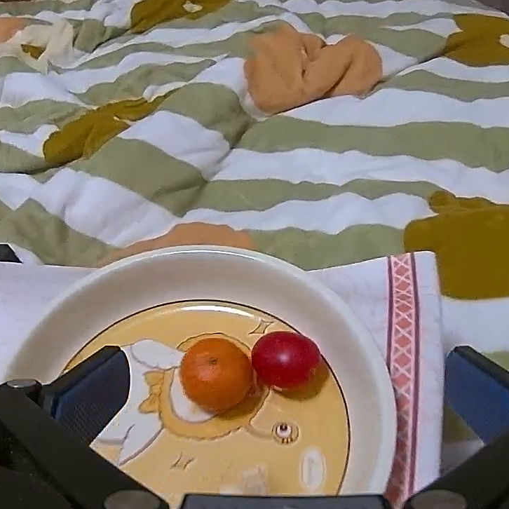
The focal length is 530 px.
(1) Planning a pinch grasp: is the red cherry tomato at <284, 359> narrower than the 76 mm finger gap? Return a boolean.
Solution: true
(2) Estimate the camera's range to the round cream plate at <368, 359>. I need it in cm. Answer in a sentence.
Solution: The z-distance from the camera to the round cream plate at <368, 359> is 23.8 cm.
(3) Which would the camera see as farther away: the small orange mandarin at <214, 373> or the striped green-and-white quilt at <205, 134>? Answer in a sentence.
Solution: Comparing the small orange mandarin at <214, 373> with the striped green-and-white quilt at <205, 134>, the object at greater depth is the striped green-and-white quilt.
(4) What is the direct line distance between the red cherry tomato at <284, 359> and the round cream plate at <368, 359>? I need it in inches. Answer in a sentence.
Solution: As the crow flies, the red cherry tomato at <284, 359> to the round cream plate at <368, 359> is 1.6 in.
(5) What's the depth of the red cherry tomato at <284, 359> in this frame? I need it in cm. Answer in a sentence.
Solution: From where the picture was taken, the red cherry tomato at <284, 359> is about 24.7 cm away.
